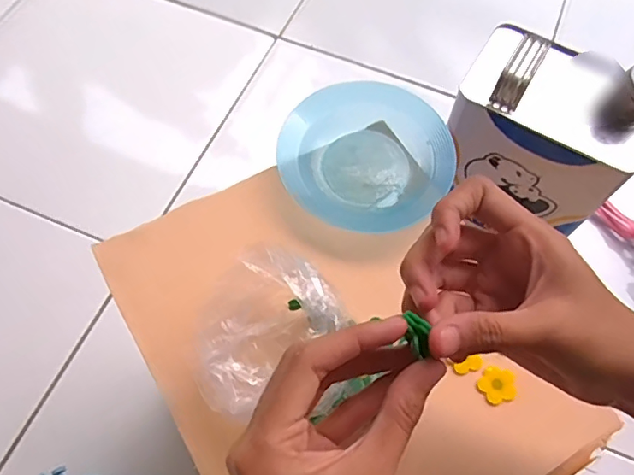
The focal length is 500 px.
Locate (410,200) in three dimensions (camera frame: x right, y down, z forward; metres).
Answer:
(0.069, -0.028, 0.368)

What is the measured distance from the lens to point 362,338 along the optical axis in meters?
0.200

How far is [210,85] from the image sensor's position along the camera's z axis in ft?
3.032

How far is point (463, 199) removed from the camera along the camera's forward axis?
22.0 centimetres

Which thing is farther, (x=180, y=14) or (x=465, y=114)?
(x=180, y=14)

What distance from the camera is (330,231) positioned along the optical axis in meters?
0.363

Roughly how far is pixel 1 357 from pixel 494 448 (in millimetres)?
737

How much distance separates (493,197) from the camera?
0.221m

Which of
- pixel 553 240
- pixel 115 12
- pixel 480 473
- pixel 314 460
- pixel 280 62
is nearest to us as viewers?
pixel 314 460

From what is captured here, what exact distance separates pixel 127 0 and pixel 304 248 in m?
0.680

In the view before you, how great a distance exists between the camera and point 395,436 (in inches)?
7.66

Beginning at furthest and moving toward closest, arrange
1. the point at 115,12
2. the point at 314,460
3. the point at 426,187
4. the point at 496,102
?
the point at 115,12
the point at 496,102
the point at 426,187
the point at 314,460

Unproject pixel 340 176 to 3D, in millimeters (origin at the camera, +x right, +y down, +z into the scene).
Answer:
(19, -47, 382)

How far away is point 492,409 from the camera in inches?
12.40

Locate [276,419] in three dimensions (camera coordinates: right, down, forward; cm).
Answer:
(-1.5, 6.8, 18.9)

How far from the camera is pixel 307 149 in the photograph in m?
0.386

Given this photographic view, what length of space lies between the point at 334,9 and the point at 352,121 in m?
1.056

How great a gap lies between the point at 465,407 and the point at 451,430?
1.7 cm

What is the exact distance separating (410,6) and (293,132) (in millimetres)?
991

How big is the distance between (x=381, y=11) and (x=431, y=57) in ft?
0.581

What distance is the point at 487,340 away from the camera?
0.644 ft

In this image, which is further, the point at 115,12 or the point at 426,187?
the point at 115,12

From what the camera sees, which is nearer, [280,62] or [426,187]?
[426,187]
